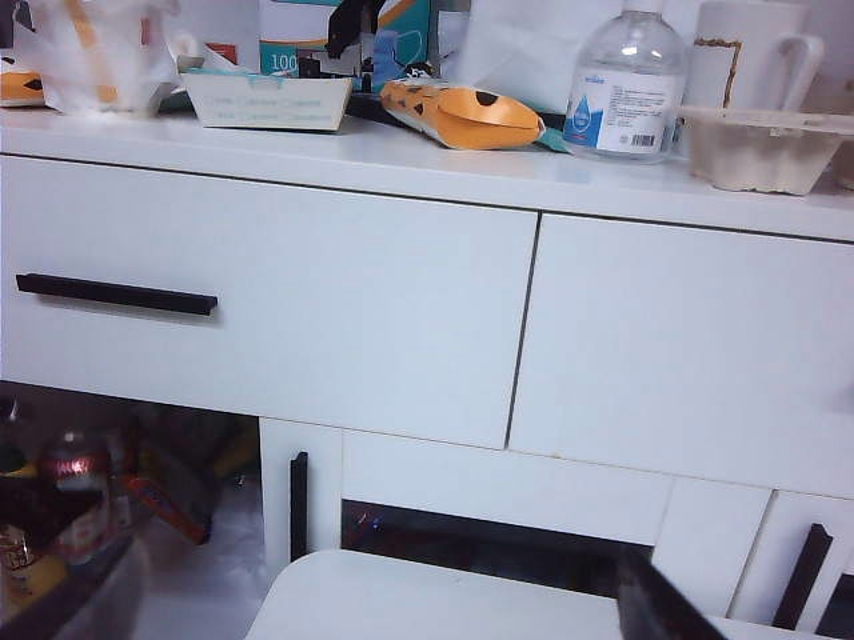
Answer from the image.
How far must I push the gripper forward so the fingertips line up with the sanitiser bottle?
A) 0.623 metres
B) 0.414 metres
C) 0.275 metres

B) 0.414 metres

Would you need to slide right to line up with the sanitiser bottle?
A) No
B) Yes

B) Yes

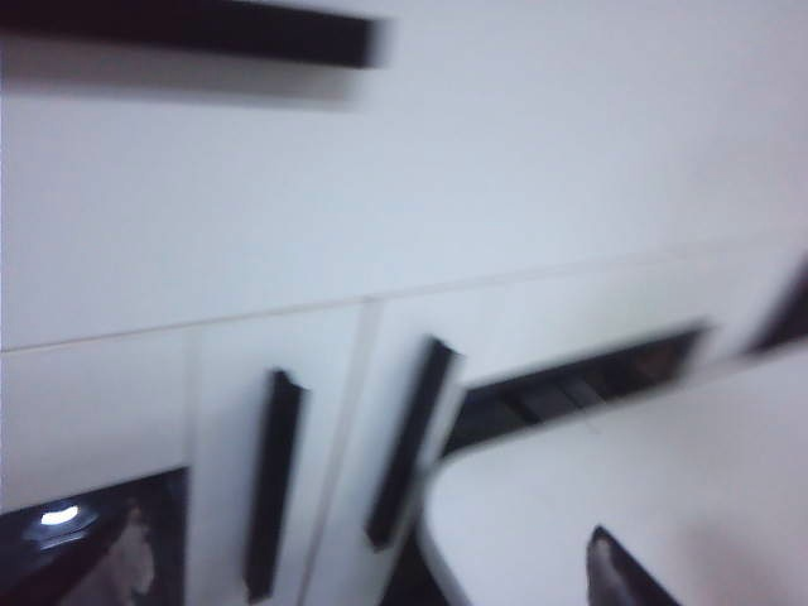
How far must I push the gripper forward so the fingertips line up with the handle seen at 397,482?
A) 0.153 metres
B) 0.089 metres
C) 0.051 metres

A) 0.153 metres

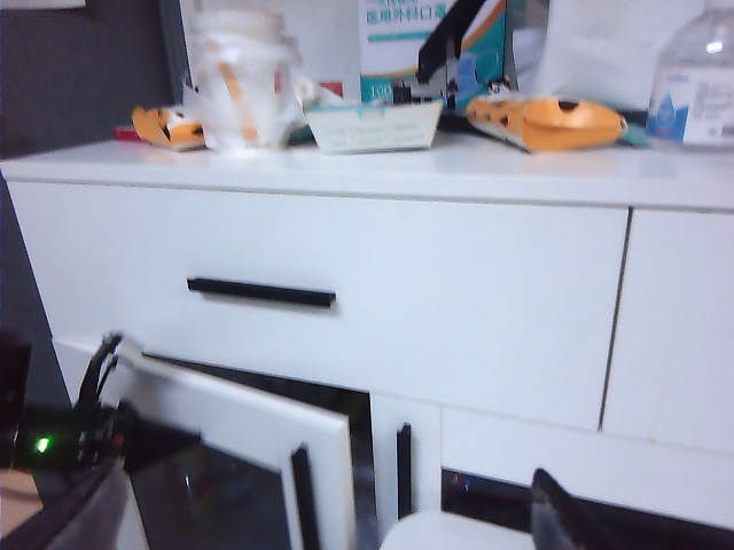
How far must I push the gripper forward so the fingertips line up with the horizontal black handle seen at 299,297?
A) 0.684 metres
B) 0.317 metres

B) 0.317 metres

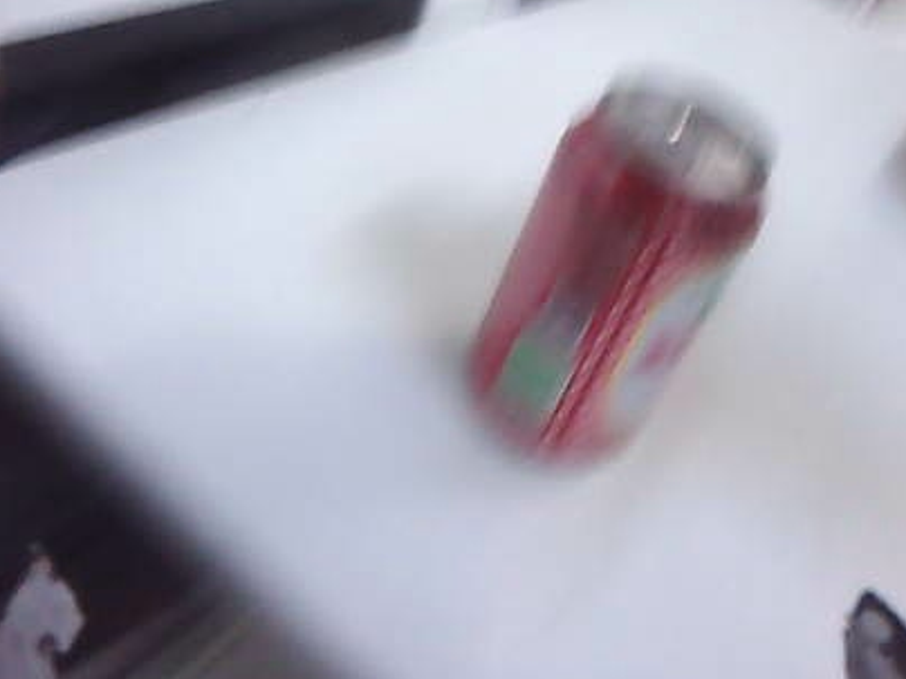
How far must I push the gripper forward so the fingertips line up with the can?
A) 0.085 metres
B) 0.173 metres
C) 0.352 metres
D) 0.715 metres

B) 0.173 metres

